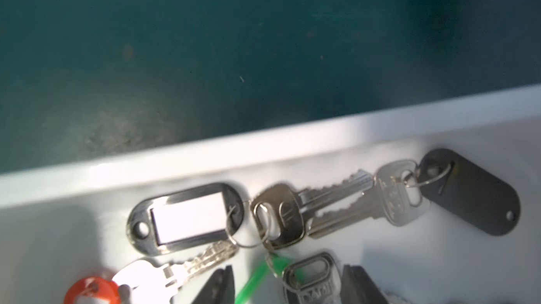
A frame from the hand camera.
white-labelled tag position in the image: (189,218)
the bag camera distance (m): not in the image
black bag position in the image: black bag not visible
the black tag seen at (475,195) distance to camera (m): 0.114
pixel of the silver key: (307,292)
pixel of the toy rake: toy rake not found
